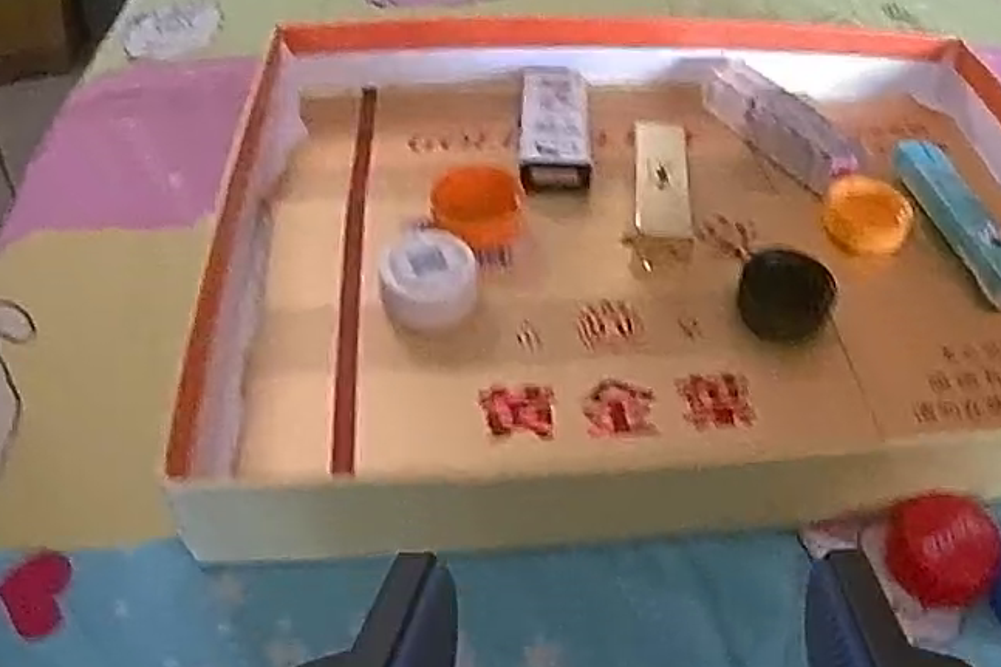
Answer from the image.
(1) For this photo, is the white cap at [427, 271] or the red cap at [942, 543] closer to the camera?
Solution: the red cap
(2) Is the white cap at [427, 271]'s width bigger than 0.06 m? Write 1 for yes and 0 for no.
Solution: 0
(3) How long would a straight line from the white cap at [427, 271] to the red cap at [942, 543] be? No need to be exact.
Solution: 0.16 m
